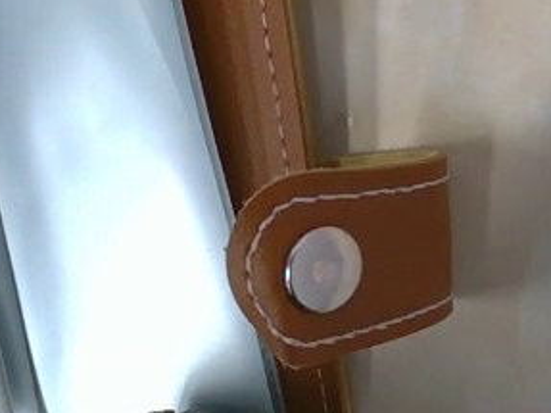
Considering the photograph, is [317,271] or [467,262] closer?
[317,271]

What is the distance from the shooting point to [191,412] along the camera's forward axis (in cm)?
13.8

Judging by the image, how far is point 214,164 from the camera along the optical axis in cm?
12.7

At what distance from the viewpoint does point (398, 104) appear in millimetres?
119

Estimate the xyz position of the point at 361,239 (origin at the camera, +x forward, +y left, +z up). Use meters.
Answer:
(0.102, -0.010, -0.004)

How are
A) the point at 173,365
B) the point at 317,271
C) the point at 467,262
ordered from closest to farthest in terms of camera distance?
the point at 317,271 < the point at 467,262 < the point at 173,365

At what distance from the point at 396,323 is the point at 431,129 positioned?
28 millimetres

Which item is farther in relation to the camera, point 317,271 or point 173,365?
point 173,365

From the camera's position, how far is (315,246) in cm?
9.8

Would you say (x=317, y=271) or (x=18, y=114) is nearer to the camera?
(x=317, y=271)

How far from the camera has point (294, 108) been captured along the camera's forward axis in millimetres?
121

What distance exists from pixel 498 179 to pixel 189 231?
4.8 centimetres

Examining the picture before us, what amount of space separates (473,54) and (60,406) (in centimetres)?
10.3

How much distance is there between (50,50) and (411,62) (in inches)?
2.31

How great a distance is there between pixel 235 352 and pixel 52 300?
1.63 inches

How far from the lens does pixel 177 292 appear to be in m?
0.138

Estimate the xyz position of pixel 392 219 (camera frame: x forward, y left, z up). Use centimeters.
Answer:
(10.5, -1.4, -0.2)

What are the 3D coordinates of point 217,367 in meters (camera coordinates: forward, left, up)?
(0.138, 0.010, -0.027)

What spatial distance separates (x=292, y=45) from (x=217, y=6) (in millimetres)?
13

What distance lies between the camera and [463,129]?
4.52 inches

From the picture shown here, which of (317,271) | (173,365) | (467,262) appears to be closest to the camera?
(317,271)

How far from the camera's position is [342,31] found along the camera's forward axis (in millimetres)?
121

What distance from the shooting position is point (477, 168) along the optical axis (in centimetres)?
11.5
